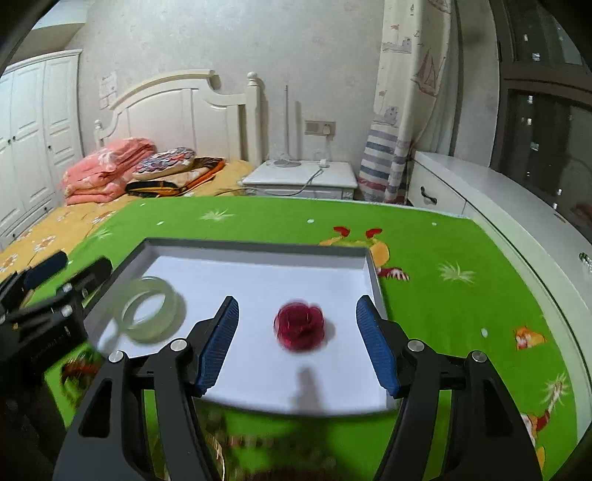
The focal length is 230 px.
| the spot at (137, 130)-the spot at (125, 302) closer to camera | the spot at (125, 302) |
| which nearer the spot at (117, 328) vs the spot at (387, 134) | the spot at (117, 328) |
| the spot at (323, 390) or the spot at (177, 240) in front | the spot at (323, 390) |
